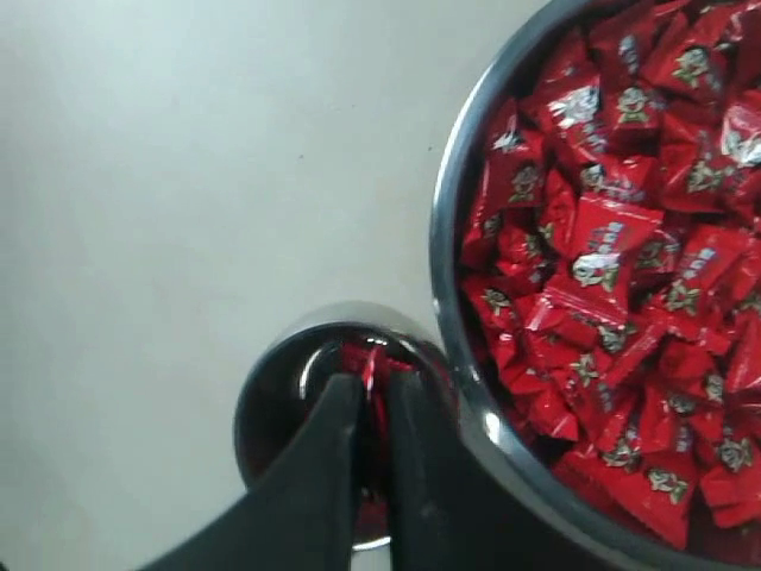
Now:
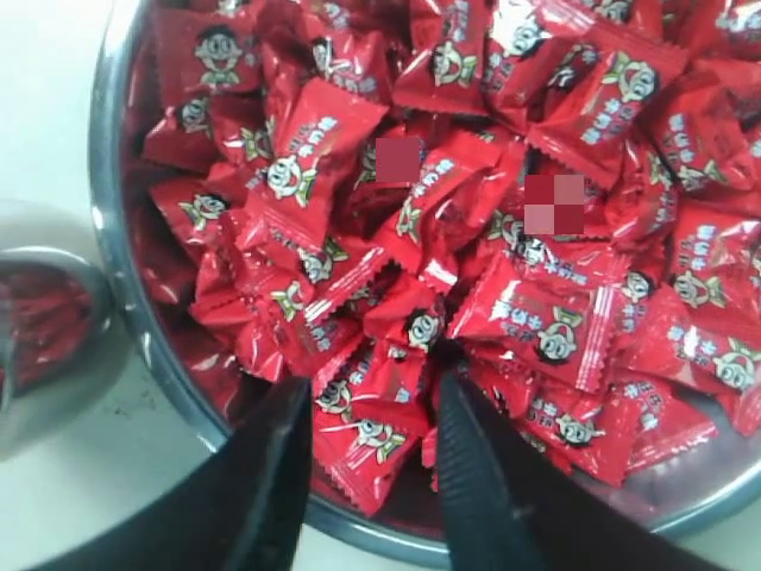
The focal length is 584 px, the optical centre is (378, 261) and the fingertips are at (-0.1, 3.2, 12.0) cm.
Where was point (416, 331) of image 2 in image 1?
[712, 387]
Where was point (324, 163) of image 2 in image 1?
[622, 257]
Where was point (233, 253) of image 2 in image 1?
[525, 334]
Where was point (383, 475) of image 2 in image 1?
[680, 515]
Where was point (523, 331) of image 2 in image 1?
out of view
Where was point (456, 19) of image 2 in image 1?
[704, 145]
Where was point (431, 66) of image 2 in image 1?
[687, 179]
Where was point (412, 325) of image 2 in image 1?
[708, 383]
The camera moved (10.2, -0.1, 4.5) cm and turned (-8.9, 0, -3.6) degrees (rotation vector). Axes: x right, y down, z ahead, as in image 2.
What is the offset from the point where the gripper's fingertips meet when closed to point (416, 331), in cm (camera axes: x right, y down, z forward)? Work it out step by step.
In image 1: (712, 387)
Lens distortion: small
With the camera's turn undone = (712, 387) rotated by (8.9, 0, 3.6) degrees = (699, 315)
Parallax in x = 699 − 416 = 283 px
Pixels from centre = 699 − 378 = 321 px
Depth = (focal length × move right − pixels from centre × move ahead) / parallax = (584 × 10.2 − 321 × 4.5) / 283 = (5956.8 − 1444.5) / 283 = 4512.3 / 283 = 15.9 cm
Right of the camera = (x − centre x) × depth / focal length = (416 − 378) × 15.9 / 584 = 1.0 cm
Down from the camera = (y − centre y) × depth / focal length = (331 − 261) × 15.9 / 584 = 1.9 cm
From the fingertips = (right, down, depth) − fingertips = (1.0, 1.9, 15.9) − (-0.1, 3.2, 12.0) = (1.1, -1.3, 3.9) cm
If I closed now, would that point be between the fingertips? no
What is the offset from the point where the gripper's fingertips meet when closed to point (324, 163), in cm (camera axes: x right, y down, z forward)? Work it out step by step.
In image 1: (622, 257)
Lens distortion: small
With the camera's turn undone = (622, 257) rotated by (8.9, 0, 3.6) degrees = (627, 181)
Parallax in x = 627 − 324 = 303 px
Pixels from centre = 627 − 378 = 249 px
Depth = (focal length × move right − pixels from centre × move ahead) / parallax = (584 × 10.2 − 249 × 4.5) / 303 = (5956.8 − 1120.5) / 303 = 4836.3 / 303 = 16.0 cm
Right of the camera = (x − centre x) × depth / focal length = (324 − 378) × 16.0 / 584 = -1.5 cm
Down from the camera = (y − centre y) × depth / focal length = (163 − 261) × 16.0 / 584 = -2.7 cm
From the fingertips = (right, down, depth) − fingertips = (-1.5, -2.7, 16.0) − (-0.1, 3.2, 12.0) = (-1.4, -5.9, 4.0) cm
If I closed now, would that point be between the fingertips? no
